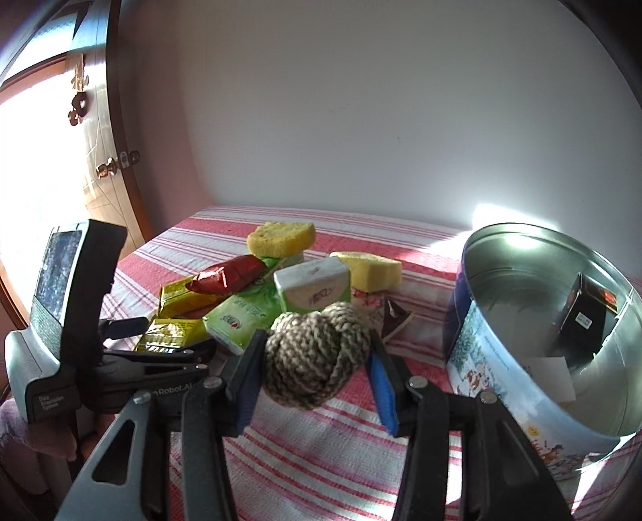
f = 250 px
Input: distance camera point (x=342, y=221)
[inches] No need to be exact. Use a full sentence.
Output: Point (x=342, y=221) is at a depth of 15 inches.
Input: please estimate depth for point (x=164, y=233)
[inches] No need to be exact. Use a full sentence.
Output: Looking through the camera, point (x=164, y=233) is about 19 inches away.
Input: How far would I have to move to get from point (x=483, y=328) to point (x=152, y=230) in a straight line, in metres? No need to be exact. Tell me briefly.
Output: Straight-line distance, point (x=483, y=328) to point (x=152, y=230): 0.87 metres.
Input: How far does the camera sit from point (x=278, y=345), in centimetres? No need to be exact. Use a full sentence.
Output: Point (x=278, y=345) appears at a camera distance of 10 centimetres.
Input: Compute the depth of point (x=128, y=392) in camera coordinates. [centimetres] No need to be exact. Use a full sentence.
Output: Point (x=128, y=392) has a depth from the camera of 8 centimetres.
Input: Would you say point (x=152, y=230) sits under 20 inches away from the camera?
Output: Nope
